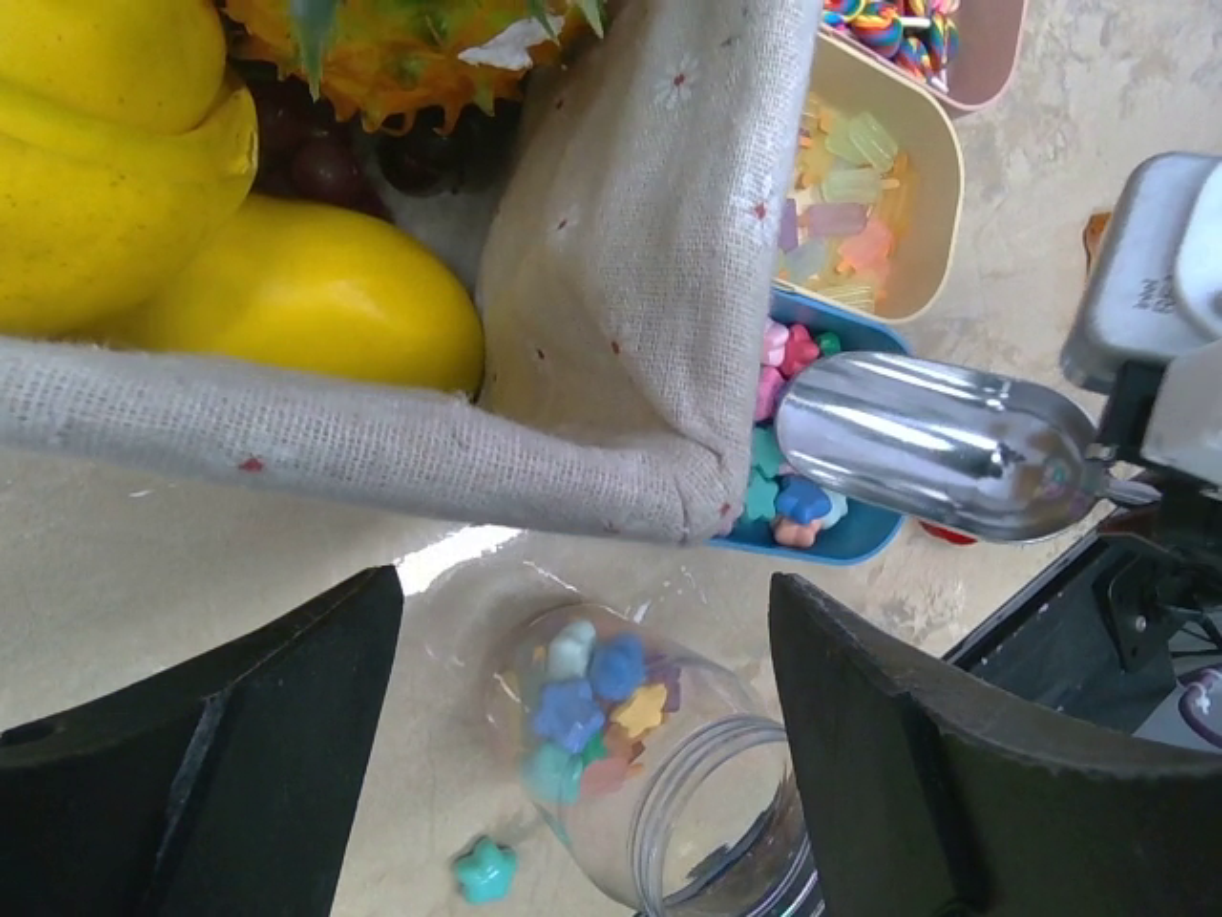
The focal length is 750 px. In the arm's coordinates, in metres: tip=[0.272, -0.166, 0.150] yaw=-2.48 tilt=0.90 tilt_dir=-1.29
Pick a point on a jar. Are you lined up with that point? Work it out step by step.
Jar: pixel (638, 744)
Spot straight below the gripper: (437, 520)
Error right in the image ≈ 0.034 m
Error up in the image ≈ -0.053 m
Image right, in the arm's axes = (cos(yaw), sin(yaw)) = (cos(-2.48), sin(-2.48)) = (-0.789, -0.614)
Image up, in the arm's axes = (-sin(yaw), cos(yaw)) = (0.614, -0.789)
Move = error right × image right + error up × image up = 0.034 × (-0.789, -0.614) + (-0.053) × (0.614, -0.789) = (-0.059, 0.021) m
Target = tip + move = (0.272, -0.166) + (-0.059, 0.021) = (0.213, -0.145) m
Length of the move = √((-0.059)² + 0.021²) = 0.063 m
Lined up (within 0.02 m)? 0.063 ≥ 0.02, so no
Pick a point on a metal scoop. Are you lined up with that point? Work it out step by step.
Metal scoop: pixel (978, 453)
Spot straight below the gripper: (437, 520)
Error right in the image ≈ 0.166 m
Error up in the image ≈ 0.025 m
Image right, in the arm's axes = (cos(yaw), sin(yaw)) = (cos(-2.48), sin(-2.48)) = (-0.789, -0.614)
Image up, in the arm's axes = (-sin(yaw), cos(yaw)) = (0.614, -0.789)
Move = error right × image right + error up × image up = 0.166 × (-0.789, -0.614) + 0.025 × (0.614, -0.789) = (-0.116, -0.122) m
Target = tip + move = (0.272, -0.166) + (-0.116, -0.122) = (0.156, -0.288) m
Length of the move = √((-0.116)² + (-0.122)²) = 0.168 m
Lined up (within 0.02 m)? 0.168 ≥ 0.02, so no
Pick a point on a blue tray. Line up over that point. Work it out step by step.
Blue tray: pixel (867, 530)
Spot straight below the gripper: (437, 520)
Error right in the image ≈ 0.182 m
Error up in the image ≈ -0.010 m
Image right, in the arm's axes = (cos(yaw), sin(yaw)) = (cos(-2.48), sin(-2.48)) = (-0.789, -0.614)
Image up, in the arm's axes = (-sin(yaw), cos(yaw)) = (0.614, -0.789)
Move = error right × image right + error up × image up = 0.182 × (-0.789, -0.614) + (-0.010) × (0.614, -0.789) = (-0.150, -0.104) m
Target = tip + move = (0.272, -0.166) + (-0.150, -0.104) = (0.122, -0.270) m
Length of the move = √((-0.150)² + (-0.104)²) = 0.183 m
Lined up to begin with (within 0.02 m)? 0.183 ≥ 0.02, so no
